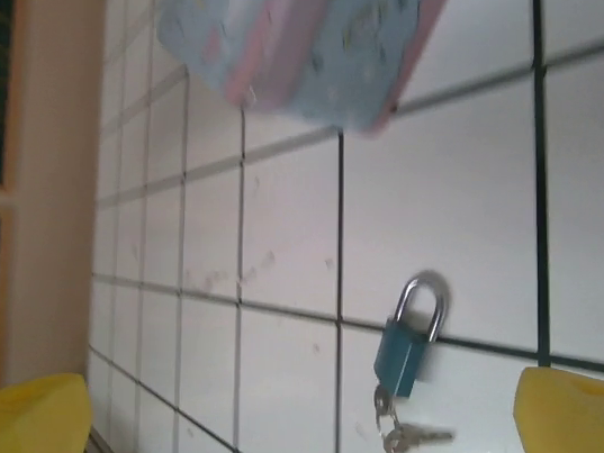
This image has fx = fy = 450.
Which has more distance from the camera: the surface at (575, 325) or the tiny metal key @ (413, 436)?
A: the tiny metal key @ (413, 436) B: the surface at (575, 325)
A
As seen in the photo, which lies farther from the camera: the surface at (486, 353) or the surface at (214, 296)?
A: the surface at (214, 296) B: the surface at (486, 353)
A
Compute the depth of the surface at (249, 355) in camera coordinates.
A: 29.1 cm B: 132.6 cm C: 62.1 cm
A
how far the tiny metal key @ (413, 436) from the surface at (504, 152)
A: 12.2 cm B: 7.8 cm
A
Could you figure out which of the surface at (411, 43) and the surface at (122, 211) is farther away?
A: the surface at (411, 43) B: the surface at (122, 211)
B
In this picture, how far from the camera is the surface at (504, 152)?
A: 11.4 cm B: 16.5 cm
B
